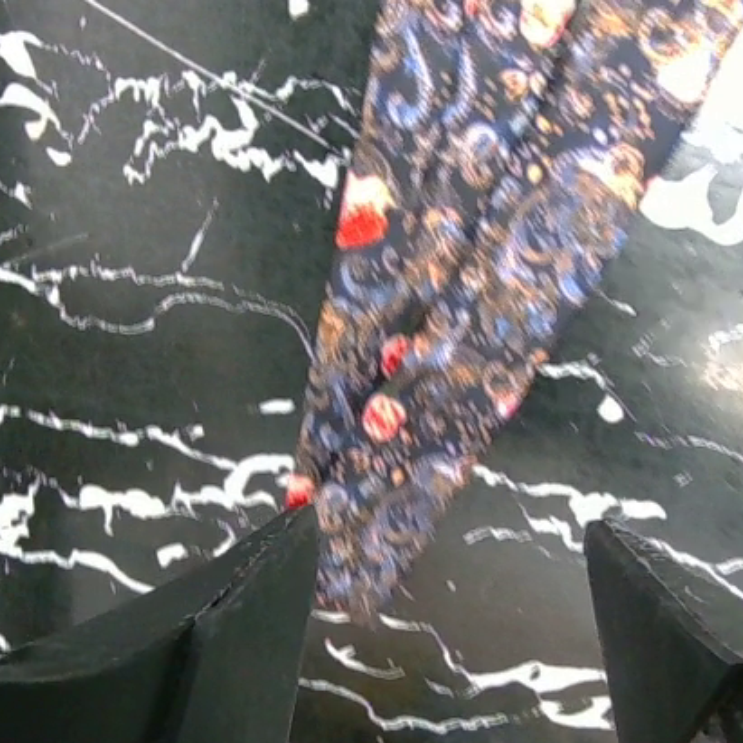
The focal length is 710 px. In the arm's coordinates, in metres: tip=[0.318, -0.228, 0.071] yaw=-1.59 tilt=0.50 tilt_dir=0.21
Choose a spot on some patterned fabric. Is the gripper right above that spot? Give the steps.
Patterned fabric: pixel (521, 118)
Where the gripper would land: (482, 436)
Error right in the image ~ 0.008 m
Error up in the image ~ 0.083 m
Image right, in the arm's axes = (cos(yaw), sin(yaw)) = (cos(-1.59), sin(-1.59)) = (-0.019, -1.000)
Image up, in the arm's axes = (-sin(yaw), cos(yaw)) = (1.000, -0.019)
Move = error right * image right + error up * image up = 0.008 * (-0.019, -1.000) + 0.083 * (1.000, -0.019) = (0.083, -0.010) m
Target = tip + move = (0.318, -0.228) + (0.083, -0.010) = (0.401, -0.238) m
Distance to move = sqrt(0.083**2 + (-0.010)**2) = 0.084 m
Lined up (within 0.02 m)? 0.084 >= 0.02, so no
